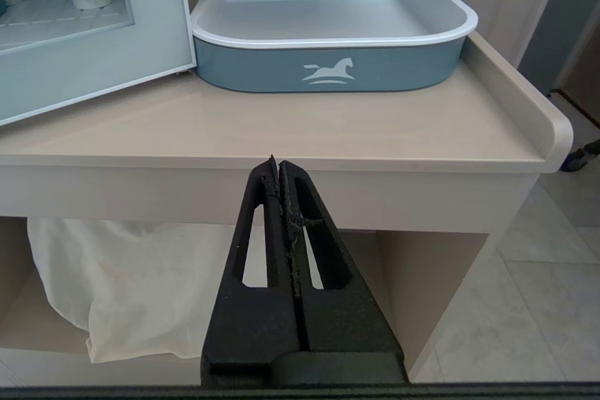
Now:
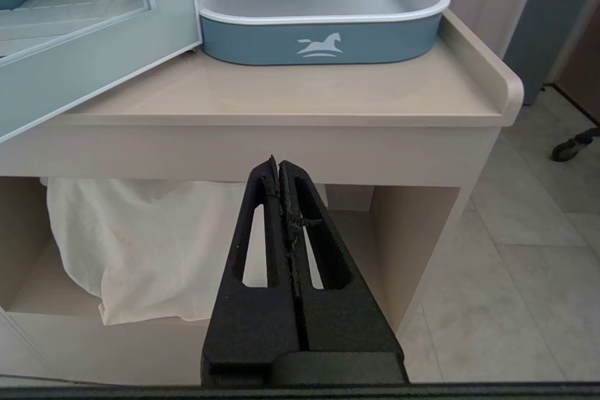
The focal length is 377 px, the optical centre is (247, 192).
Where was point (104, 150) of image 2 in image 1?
[84, 191]
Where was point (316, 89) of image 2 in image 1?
[326, 123]
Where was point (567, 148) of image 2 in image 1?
[576, 158]
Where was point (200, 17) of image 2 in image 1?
[194, 38]
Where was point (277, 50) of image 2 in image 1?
[281, 76]
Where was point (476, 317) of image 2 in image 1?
[485, 340]
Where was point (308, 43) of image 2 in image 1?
[315, 68]
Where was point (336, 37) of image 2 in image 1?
[348, 62]
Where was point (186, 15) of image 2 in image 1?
[178, 33]
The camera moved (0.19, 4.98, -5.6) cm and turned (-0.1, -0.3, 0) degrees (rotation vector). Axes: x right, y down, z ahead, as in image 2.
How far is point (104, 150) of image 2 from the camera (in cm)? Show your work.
Match in image 1: (84, 191)
Lens distortion: small
With the camera's turn undone = (84, 191) rotated by (0.1, 0.3, 0) degrees = (86, 190)
Disparity in y = 190 - 150 = 40 px
Pixels from centre = 190 - 192 = -2 px
Depth = (focal length × move down - pixels from centre × move ahead) / disparity = (377 × 4.98 - (-2) × (-5.6)) / 40 = (1877.46 - 11.2) / 40 = 1866.26 / 40 = 46.7 cm
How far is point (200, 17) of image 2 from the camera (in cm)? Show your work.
Match in image 1: (194, 38)
Lens distortion: small
With the camera's turn undone = (194, 38) rotated by (0.1, 0.3, 0) degrees = (196, 37)
Disparity in y = 37 - 17 = 20 px
Pixels from centre = 37 - 192 = -155 px
Depth = (focal length × move down - pixels from centre × move ahead) / disparity = (377 × 4.98 - (-155) × (-5.6)) / 20 = (1877.46 - 868) / 20 = 1009.46 / 20 = 50.5 cm
